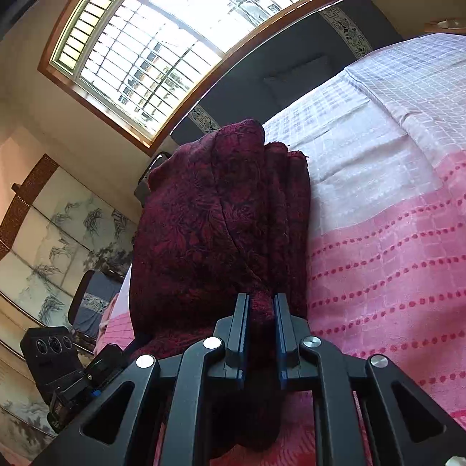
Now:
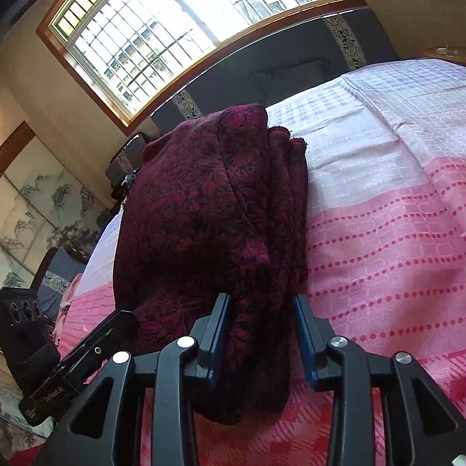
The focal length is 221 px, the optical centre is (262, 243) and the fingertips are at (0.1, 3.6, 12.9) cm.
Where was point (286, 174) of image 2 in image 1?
[282, 200]
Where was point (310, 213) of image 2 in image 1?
[311, 237]
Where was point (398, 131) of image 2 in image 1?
[403, 124]
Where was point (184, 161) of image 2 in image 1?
[182, 198]
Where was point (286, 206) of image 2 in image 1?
[279, 243]
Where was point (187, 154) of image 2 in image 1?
[184, 188]
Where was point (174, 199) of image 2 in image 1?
[176, 244]
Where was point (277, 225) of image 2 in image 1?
[273, 268]
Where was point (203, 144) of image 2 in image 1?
[197, 177]
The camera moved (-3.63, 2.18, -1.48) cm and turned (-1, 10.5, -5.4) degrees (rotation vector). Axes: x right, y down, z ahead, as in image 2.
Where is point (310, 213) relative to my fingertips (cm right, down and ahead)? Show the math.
In image 1: (311, 237)
Lens distortion: small
Without the rotation = (311, 237) rotated by (1, -10.5, 5.4) degrees = (270, 236)
Parallax in x = 270 − 310 = -40 px
Pixels from centre = 270 − 262 = 8 px
Depth = (focal length × move right − pixels from centre × move ahead) / parallax = (221 × (-3.63) − 8 × (-1.48)) / (-40) = (-802.23 − (-11.84)) / (-40) = -790.39 / (-40) = 19.8 cm
Right of the camera = (x − centre x) × depth / focal length = (310 − 262) × 19.8 / 221 = 4.3 cm
Down from the camera = (y − centre y) × depth / focal length = (213 − 243) × 19.8 / 221 = -2.7 cm
Offset = (right, down, depth) − fingertips = (4.3, -2.7, 19.8) − (0.1, 3.6, 12.9) = (4.2, -6.3, 6.9) cm
Is that point where the fingertips would close? no
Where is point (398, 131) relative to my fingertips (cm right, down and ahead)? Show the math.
In image 1: (403, 124)
Lens distortion: noticeable, but triangulation still works here
Without the rotation = (403, 124) rotated by (1, -10.5, 5.4) degrees = (362, 141)
Parallax in x = 362 − 398 = -36 px
Pixels from centre = 362 − 262 = 100 px
Depth = (focal length × move right − pixels from centre × move ahead) / parallax = (221 × (-3.63) − 100 × (-1.48)) / (-36) = (-802.23 − (-148)) / (-36) = -654.23 / (-36) = 18.2 cm
Right of the camera ≈ 14.5 cm
Down from the camera ≈ -12.1 cm
Offset = (right, down, depth) − fingertips = (14.5, -12.1, 18.2) − (0.1, 3.6, 12.9) = (14.4, -15.7, 5.3) cm
Is that point where the fingertips would close? no
